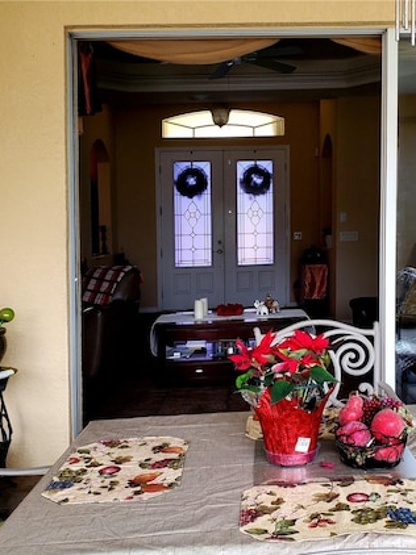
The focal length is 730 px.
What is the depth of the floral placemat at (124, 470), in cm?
181.8
